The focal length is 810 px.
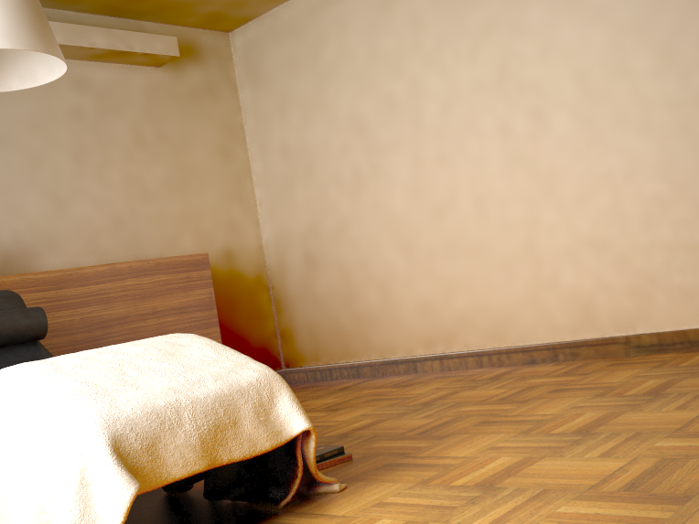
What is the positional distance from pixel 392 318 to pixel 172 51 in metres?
2.14

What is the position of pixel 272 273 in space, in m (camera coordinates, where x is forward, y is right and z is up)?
(5.57, -0.53, -0.08)

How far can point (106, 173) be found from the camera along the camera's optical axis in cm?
483

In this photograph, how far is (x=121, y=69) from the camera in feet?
16.4

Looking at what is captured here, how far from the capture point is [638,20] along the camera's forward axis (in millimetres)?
3616

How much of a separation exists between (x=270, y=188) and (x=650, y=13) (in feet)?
9.18

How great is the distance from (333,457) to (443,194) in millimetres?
2122

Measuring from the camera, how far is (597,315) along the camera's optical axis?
12.9ft

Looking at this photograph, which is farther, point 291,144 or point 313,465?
point 291,144

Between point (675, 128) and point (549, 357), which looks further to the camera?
point (549, 357)

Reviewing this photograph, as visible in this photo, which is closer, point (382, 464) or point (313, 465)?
point (313, 465)

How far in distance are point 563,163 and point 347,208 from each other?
152cm

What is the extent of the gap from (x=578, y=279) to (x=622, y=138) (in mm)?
728

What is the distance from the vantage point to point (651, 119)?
11.9ft

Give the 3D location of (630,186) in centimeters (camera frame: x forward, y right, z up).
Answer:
(374, 132, 36)

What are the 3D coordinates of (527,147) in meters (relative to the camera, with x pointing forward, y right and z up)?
(4.10, 0.92, 0.59)

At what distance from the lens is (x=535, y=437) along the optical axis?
100 inches

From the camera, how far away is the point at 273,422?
2195 mm

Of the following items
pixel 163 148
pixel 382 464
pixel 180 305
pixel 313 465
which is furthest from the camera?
pixel 163 148

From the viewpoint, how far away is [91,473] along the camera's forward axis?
1875 mm

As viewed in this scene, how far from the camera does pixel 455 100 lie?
14.4ft

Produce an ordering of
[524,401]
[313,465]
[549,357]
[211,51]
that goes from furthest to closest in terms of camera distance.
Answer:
[211,51], [549,357], [524,401], [313,465]

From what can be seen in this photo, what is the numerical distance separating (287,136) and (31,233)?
5.62ft
